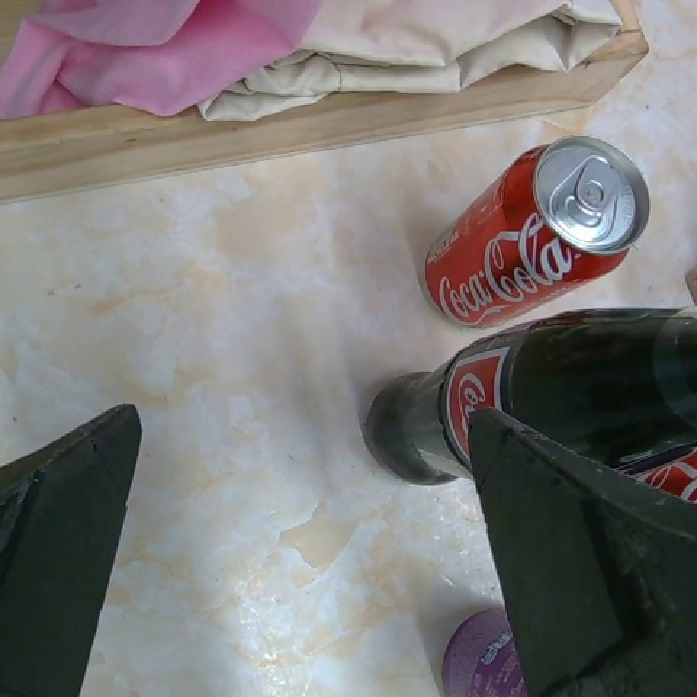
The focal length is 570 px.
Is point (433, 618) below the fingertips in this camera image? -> yes
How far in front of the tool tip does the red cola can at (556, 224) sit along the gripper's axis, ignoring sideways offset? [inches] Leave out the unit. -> 4.3
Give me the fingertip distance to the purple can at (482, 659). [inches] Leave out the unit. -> 7.4
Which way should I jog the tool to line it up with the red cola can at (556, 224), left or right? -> right
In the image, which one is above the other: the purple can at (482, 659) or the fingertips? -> the fingertips
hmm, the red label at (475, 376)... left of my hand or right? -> right
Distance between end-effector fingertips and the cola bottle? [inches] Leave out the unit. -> 3.3
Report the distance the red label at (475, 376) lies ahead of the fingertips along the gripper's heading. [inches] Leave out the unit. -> 1.5
